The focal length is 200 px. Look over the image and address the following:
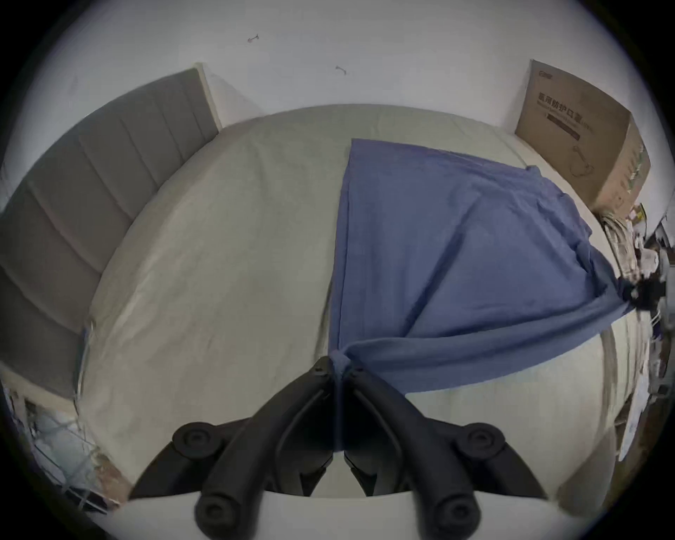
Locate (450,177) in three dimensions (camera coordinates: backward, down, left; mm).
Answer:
(-273, -154, -185)

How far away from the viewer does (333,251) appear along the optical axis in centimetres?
22.4

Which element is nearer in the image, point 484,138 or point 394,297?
point 394,297

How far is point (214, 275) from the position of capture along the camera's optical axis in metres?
0.221

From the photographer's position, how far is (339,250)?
0.693ft

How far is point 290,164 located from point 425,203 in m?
0.260

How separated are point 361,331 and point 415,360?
0.049 m

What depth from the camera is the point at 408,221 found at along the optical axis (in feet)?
0.732

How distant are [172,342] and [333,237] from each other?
237 millimetres

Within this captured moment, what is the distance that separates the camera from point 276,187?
304 millimetres

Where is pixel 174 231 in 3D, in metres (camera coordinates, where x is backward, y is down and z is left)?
(-0.280, -0.071, 0.295)

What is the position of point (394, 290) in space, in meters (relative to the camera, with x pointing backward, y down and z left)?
(-0.176, 0.018, -0.052)

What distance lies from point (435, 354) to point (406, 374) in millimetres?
28

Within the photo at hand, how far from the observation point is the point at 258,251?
0.234 m

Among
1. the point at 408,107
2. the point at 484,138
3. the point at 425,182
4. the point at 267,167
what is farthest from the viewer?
the point at 408,107

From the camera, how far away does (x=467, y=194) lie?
24.7cm

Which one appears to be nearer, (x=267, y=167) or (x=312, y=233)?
(x=312, y=233)

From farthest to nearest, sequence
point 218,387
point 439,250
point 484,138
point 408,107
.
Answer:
point 408,107 > point 484,138 > point 439,250 > point 218,387

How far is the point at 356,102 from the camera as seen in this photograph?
660mm

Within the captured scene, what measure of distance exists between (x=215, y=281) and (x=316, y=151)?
1.052ft

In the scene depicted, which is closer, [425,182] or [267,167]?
[425,182]

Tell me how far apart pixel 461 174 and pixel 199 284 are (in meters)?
0.433

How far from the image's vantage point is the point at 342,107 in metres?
0.608
